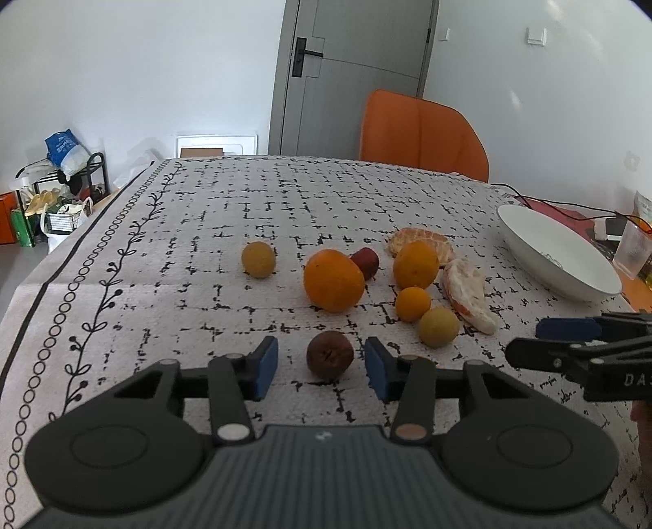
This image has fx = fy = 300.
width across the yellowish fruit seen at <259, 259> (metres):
0.025
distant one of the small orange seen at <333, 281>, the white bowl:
white bowl
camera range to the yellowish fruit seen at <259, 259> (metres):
0.214
